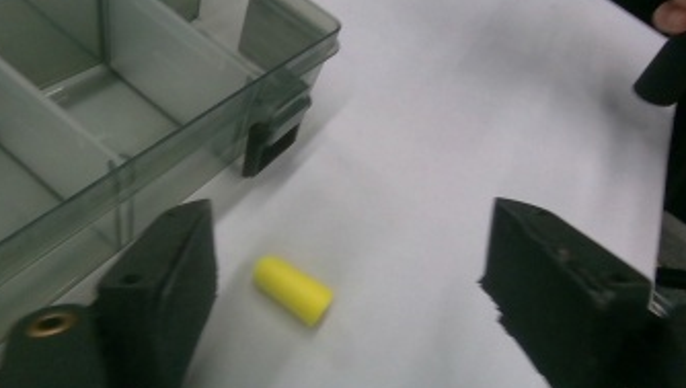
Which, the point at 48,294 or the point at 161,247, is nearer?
the point at 161,247

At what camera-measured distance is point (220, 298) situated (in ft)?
0.425

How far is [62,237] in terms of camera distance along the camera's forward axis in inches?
3.54

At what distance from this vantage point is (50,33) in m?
0.131

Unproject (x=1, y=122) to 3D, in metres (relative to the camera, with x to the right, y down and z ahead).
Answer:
(-0.095, -0.020, 0.116)

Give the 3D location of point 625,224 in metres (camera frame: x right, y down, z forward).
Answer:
(0.138, 0.015, 0.229)

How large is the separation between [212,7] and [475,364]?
16.9 cm

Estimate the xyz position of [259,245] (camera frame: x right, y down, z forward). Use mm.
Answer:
(-28, 17, 145)

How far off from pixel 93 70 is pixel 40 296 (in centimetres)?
9.1

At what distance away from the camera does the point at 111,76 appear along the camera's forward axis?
0.519ft

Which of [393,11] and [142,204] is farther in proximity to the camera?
[393,11]

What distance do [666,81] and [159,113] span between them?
26.6 centimetres

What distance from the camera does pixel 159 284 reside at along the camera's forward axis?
0.061m

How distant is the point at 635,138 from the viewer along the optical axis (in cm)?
28.5

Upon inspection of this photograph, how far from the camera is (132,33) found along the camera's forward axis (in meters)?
0.144

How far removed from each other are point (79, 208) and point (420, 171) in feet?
0.455

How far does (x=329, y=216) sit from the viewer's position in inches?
6.41

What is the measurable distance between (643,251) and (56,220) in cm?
24.4

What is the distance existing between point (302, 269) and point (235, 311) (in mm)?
27

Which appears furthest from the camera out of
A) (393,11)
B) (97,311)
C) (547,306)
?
(393,11)

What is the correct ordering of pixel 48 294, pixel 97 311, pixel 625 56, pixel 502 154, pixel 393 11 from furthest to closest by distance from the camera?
pixel 625 56 > pixel 393 11 > pixel 502 154 > pixel 48 294 > pixel 97 311

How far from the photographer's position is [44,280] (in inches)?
3.77

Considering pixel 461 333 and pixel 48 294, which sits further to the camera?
pixel 461 333
